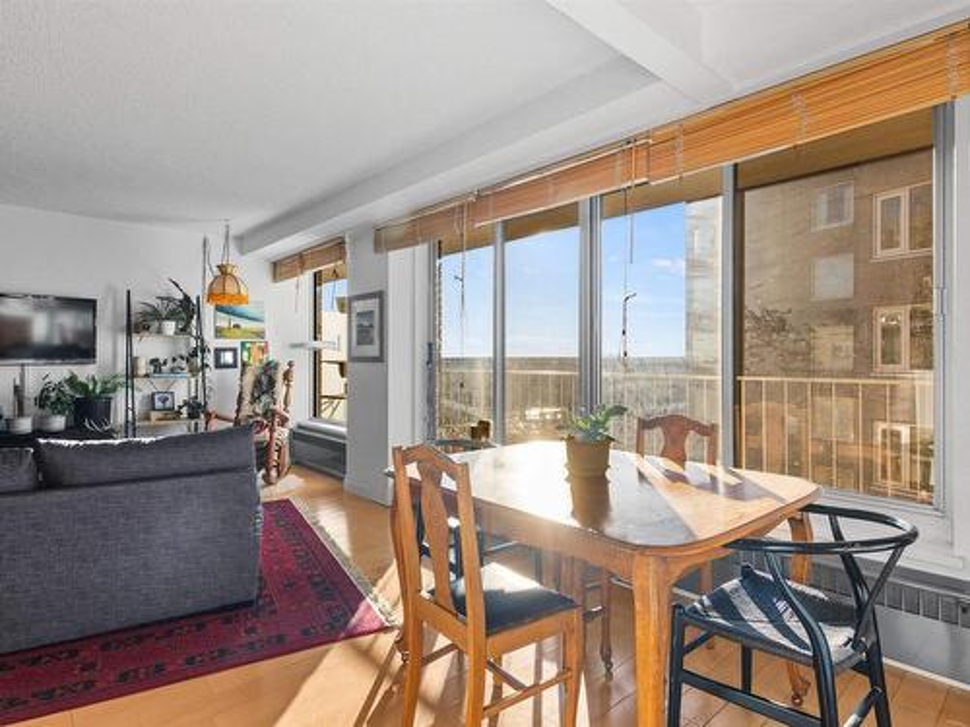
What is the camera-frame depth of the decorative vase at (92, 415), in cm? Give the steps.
Edge pixels: (72, 412), (111, 412)
True span parallel to the image plane ≈ 33.3 cm
Apparent span = 111 − 72 = 39 px
Focal length ≈ 590 px
Distance = focal length × true span ÷ apparent span = 590 × 33.3 ÷ 39 = 503.8 cm
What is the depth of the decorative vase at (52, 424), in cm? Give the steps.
Edge pixels: (38, 423), (67, 423)
True span parallel to the image plane ≈ 23.3 cm
Apparent span = 67 − 38 = 29 px
Distance = focal length × true span ÷ apparent span = 590 × 23.3 ÷ 29 = 474.0 cm
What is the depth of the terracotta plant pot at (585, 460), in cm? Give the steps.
Edge pixels: (566, 457), (609, 457)
True span parallel to the image plane ≈ 14.7 cm
Apparent span = 609 − 566 = 43 px
Distance = focal length × true span ÷ apparent span = 590 × 14.7 ÷ 43 = 201.7 cm
